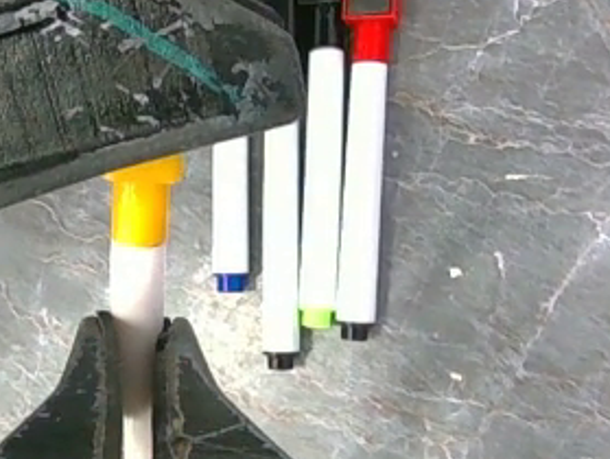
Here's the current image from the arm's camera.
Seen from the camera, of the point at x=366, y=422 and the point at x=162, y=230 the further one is the point at x=366, y=422.
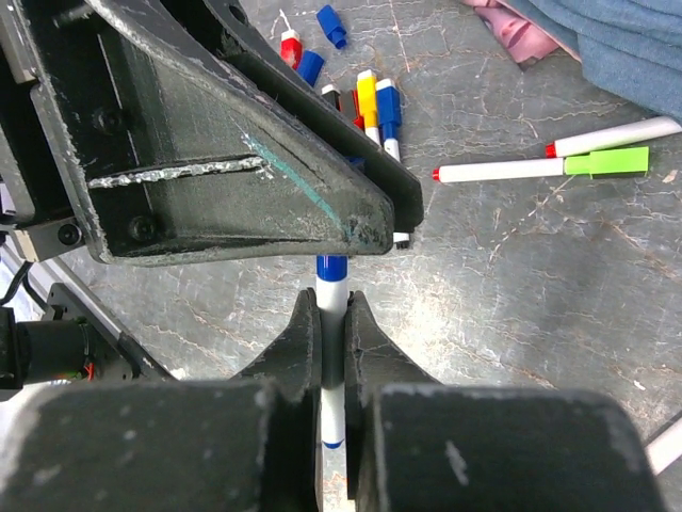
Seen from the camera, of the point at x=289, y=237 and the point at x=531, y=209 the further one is the point at x=531, y=209.
